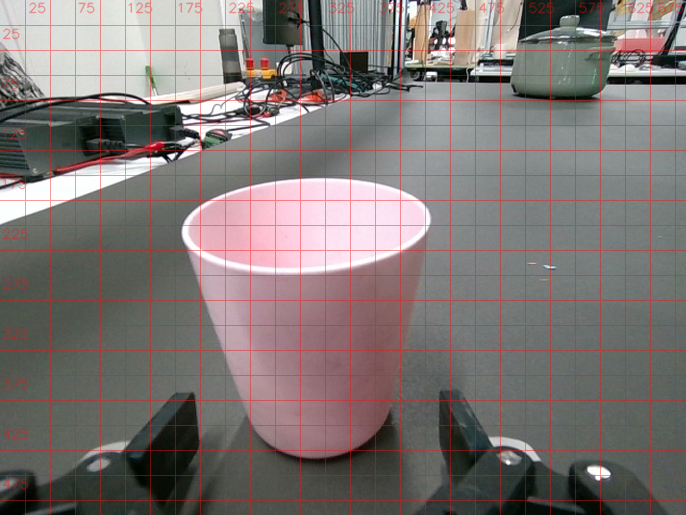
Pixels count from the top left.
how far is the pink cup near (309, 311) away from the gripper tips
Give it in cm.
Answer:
~7.8 cm
